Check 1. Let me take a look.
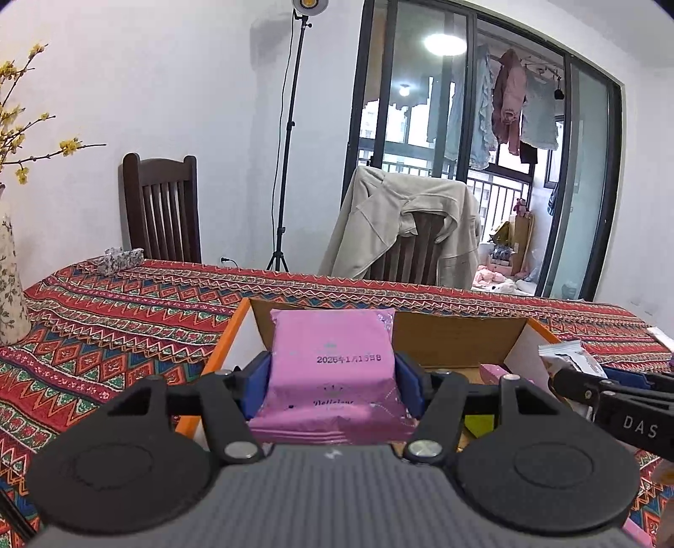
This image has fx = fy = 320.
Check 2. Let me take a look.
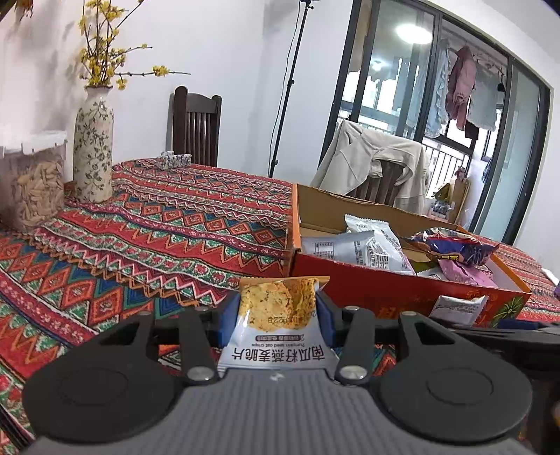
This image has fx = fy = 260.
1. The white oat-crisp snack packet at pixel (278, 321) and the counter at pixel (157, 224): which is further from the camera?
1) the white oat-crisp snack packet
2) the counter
2) the counter
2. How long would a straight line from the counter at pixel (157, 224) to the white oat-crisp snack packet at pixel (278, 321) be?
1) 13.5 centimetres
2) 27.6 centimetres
2) 27.6 centimetres
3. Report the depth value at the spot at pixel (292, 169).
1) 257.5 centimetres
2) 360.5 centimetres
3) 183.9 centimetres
3) 183.9 centimetres
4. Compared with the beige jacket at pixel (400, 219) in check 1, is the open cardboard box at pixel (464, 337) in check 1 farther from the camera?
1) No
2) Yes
1) No
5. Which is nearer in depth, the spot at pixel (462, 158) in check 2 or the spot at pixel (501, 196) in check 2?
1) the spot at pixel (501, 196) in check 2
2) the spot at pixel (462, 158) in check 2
1) the spot at pixel (501, 196) in check 2
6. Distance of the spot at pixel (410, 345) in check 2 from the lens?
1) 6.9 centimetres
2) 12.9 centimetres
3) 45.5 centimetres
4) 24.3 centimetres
1) 6.9 centimetres
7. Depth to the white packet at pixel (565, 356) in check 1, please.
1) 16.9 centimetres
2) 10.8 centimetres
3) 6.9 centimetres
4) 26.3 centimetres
1) 16.9 centimetres
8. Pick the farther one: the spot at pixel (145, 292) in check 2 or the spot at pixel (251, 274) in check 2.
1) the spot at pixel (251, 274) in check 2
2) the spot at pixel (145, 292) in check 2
1) the spot at pixel (251, 274) in check 2
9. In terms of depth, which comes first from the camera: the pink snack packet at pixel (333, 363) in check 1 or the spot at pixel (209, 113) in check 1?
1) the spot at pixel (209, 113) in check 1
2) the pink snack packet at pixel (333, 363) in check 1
2) the pink snack packet at pixel (333, 363) in check 1
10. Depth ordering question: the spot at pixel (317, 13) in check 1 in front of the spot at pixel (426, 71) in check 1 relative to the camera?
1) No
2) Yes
2) Yes
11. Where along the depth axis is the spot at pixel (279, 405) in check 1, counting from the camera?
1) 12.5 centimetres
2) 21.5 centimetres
1) 12.5 centimetres
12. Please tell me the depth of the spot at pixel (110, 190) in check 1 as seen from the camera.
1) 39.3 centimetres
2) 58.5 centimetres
2) 58.5 centimetres
